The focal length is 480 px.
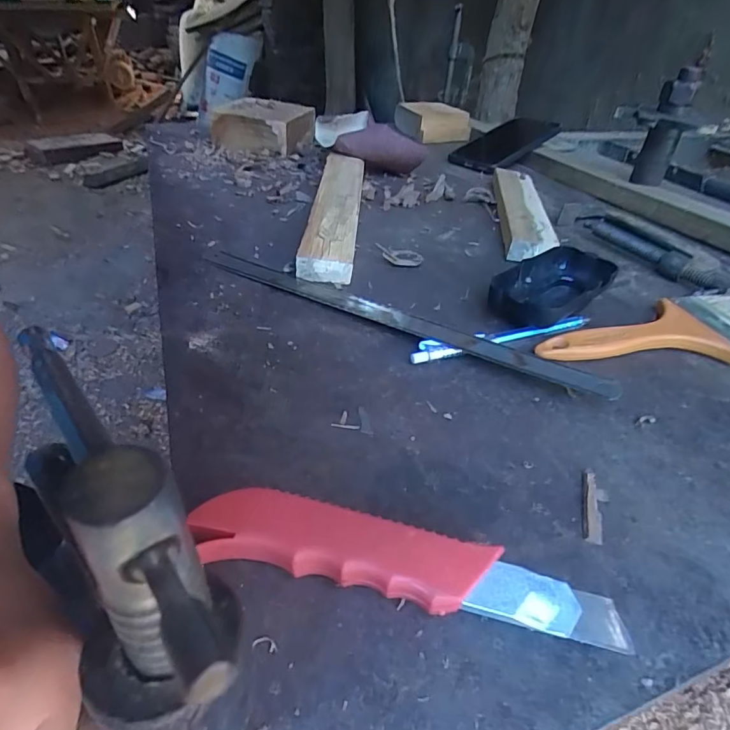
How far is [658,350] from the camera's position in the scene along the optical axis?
0.320 m

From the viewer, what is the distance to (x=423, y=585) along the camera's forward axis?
16.4cm

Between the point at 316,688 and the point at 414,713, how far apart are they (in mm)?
31

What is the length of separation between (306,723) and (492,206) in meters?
0.491

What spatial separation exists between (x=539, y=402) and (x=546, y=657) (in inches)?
5.42

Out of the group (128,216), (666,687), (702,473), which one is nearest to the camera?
(666,687)

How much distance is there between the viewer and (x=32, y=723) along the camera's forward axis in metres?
0.111

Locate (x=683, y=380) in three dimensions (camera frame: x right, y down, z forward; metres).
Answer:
(0.199, 0.010, 0.298)

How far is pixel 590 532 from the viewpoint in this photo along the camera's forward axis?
20.3 cm

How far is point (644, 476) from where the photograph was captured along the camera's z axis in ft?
0.762

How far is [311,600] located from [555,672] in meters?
0.086

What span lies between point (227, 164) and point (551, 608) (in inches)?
22.35

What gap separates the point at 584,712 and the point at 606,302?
0.955ft

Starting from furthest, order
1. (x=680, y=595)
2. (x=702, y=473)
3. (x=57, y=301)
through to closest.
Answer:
(x=57, y=301)
(x=702, y=473)
(x=680, y=595)

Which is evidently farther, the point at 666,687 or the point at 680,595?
the point at 680,595

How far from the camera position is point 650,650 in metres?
0.169

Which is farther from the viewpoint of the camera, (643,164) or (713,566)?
(643,164)

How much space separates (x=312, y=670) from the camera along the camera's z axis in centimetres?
15.5

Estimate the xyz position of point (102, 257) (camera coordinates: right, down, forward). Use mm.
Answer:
(-1152, -474, 2080)

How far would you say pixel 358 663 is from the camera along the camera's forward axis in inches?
6.23

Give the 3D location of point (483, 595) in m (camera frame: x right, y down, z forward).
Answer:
(0.041, 0.080, 0.166)

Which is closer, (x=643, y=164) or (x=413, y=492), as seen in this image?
(x=413, y=492)

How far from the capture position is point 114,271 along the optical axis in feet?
6.522
